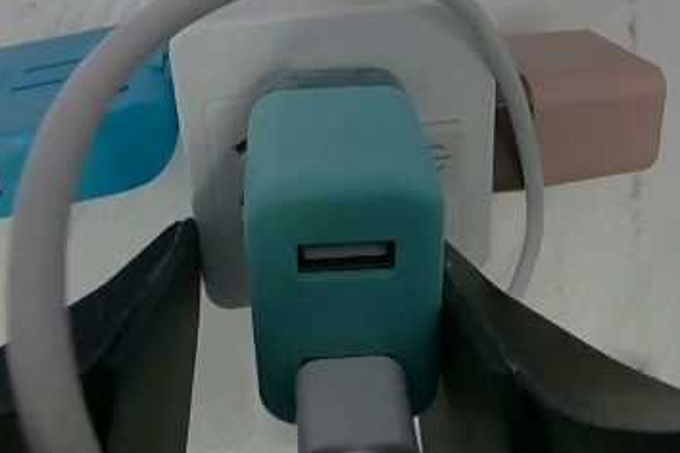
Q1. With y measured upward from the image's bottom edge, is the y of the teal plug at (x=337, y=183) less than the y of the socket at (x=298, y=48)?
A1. yes

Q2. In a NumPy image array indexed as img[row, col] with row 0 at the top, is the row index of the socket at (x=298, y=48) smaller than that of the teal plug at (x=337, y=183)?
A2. yes

